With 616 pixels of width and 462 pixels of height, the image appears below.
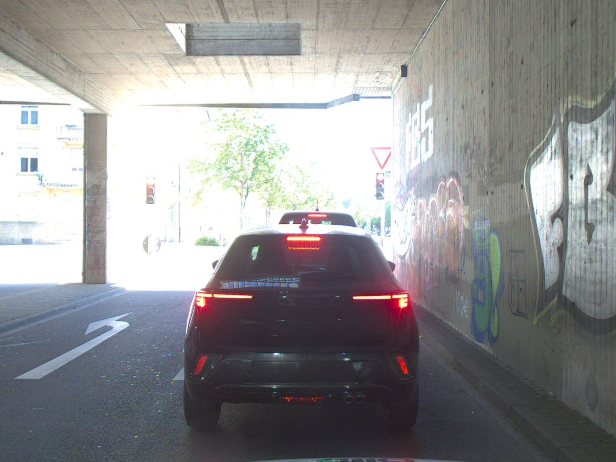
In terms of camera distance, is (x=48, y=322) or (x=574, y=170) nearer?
(x=574, y=170)

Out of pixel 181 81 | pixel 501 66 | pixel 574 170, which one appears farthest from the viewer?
pixel 181 81

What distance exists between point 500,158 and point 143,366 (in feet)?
15.1

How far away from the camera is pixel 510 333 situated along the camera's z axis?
6776 millimetres

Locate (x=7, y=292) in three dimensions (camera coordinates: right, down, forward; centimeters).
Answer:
(-689, 134, 1455)

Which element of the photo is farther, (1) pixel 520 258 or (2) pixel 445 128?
(2) pixel 445 128

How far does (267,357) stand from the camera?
4.39 meters

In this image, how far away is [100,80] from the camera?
47.9 feet

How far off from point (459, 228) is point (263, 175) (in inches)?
2055

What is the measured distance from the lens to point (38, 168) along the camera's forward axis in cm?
4770

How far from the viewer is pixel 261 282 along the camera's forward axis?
4384 mm

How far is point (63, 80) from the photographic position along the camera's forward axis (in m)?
12.6

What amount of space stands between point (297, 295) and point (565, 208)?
2618 millimetres

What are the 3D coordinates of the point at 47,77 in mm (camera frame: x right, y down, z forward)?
(-4908, -2755, 11911)

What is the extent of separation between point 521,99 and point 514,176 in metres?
0.77

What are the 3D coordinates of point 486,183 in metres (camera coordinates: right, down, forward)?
(2.21, -0.56, 7.60)

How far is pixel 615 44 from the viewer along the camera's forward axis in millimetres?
4409

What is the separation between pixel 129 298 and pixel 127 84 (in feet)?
16.5

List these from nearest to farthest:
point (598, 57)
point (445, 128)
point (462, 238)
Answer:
point (598, 57), point (462, 238), point (445, 128)

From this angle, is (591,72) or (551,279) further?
(551,279)

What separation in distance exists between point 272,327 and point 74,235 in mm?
46842

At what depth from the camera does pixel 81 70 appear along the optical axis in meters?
13.7

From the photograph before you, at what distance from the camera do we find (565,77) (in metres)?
5.27
